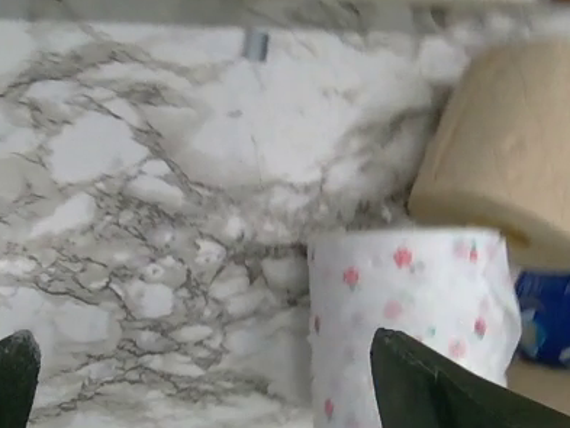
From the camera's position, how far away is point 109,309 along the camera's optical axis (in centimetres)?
32.9

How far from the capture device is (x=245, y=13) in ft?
1.253

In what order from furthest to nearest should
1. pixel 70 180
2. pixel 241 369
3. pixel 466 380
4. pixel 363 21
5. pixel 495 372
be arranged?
pixel 363 21
pixel 241 369
pixel 70 180
pixel 495 372
pixel 466 380

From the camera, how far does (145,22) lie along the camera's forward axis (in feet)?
1.169

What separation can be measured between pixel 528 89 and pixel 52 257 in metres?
0.293

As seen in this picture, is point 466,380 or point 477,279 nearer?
point 466,380

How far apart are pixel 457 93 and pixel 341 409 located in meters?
0.213

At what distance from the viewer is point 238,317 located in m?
0.359

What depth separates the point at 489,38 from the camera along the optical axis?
0.455 meters

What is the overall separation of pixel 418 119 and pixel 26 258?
0.281m

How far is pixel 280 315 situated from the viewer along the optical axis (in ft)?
1.212

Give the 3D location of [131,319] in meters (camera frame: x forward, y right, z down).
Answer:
(0.333, -0.093, 0.064)

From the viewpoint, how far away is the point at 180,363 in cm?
34.2

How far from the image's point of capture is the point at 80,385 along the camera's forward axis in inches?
12.51

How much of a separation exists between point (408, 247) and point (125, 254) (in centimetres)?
16.4

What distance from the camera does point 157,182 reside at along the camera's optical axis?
348 mm

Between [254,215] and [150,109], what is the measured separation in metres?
0.093

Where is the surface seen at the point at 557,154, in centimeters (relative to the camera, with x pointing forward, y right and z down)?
(33.7, 15.2, -3.2)

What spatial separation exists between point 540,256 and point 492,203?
0.234 ft

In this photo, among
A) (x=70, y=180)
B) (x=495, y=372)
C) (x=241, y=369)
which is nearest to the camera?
(x=495, y=372)

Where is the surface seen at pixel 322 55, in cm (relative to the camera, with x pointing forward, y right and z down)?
(40.0, 2.4, -10.6)

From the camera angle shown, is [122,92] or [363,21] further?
[363,21]
